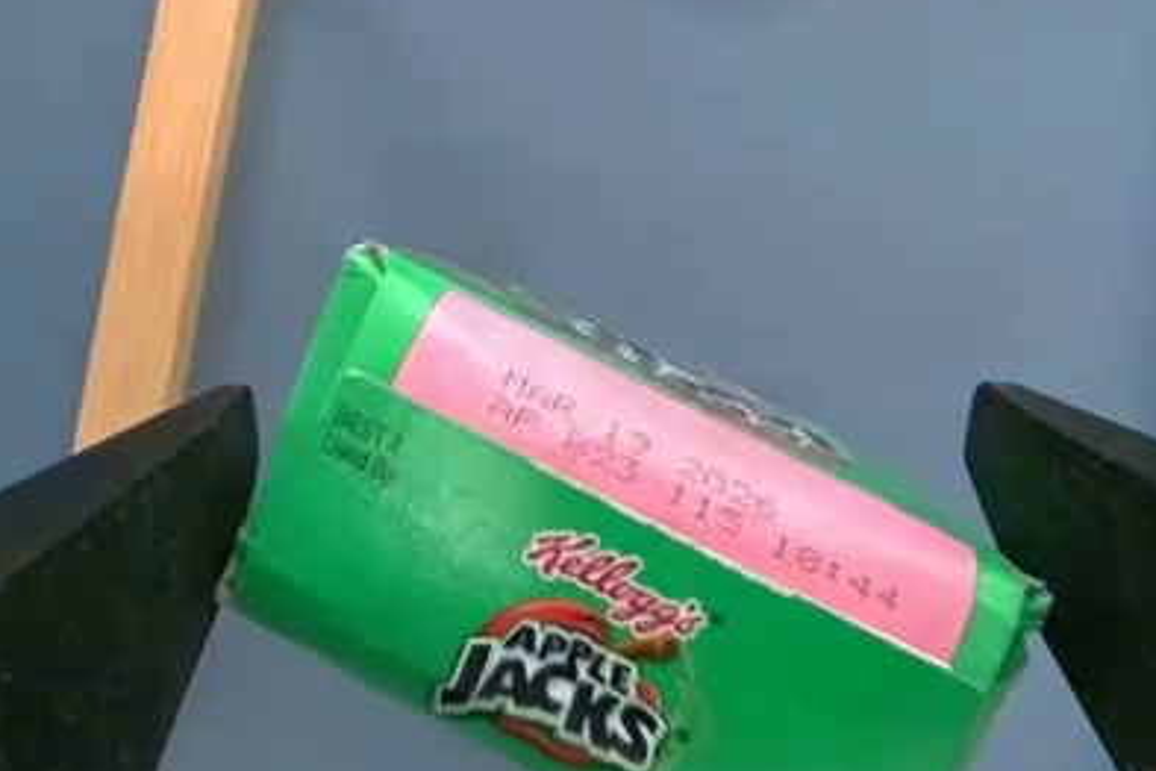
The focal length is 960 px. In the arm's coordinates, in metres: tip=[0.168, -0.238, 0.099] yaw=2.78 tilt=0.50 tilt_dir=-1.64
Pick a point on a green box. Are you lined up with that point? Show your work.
Green box: pixel (563, 539)
Where the gripper would land: (636, 437)
Gap right in the picture ≈ -0.005 m
Gap up in the picture ≈ -0.007 m
Picture right, in the arm's axes = (cos(yaw), sin(yaw)) = (cos(2.78), sin(2.78)) = (-0.935, 0.354)
Picture up, in the arm's axes = (-sin(yaw), cos(yaw)) = (-0.354, -0.935)
Move = gap right × picture right + gap up × picture up = -0.005 × (-0.935, 0.354) + (-0.007) × (-0.354, -0.935) = (0.007, 0.005) m
Goal = tip + move = (0.168, -0.238) + (0.007, 0.005) = (0.175, -0.233) m
Distance to move = √(0.007² + 0.005²) = 0.009 m
Lined up (within 0.02 m)? 0.009 < 0.02, so yes
